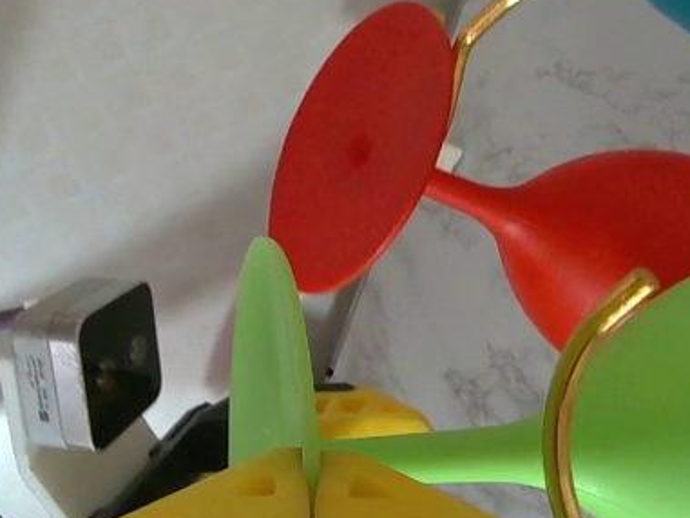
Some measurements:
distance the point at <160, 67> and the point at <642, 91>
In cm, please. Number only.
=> 42.2
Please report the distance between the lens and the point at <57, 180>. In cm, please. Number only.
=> 64.2
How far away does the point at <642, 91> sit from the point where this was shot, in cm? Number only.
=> 49.7
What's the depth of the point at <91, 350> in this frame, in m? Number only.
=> 0.196
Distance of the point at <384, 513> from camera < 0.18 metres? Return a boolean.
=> True
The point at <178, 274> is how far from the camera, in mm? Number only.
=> 725
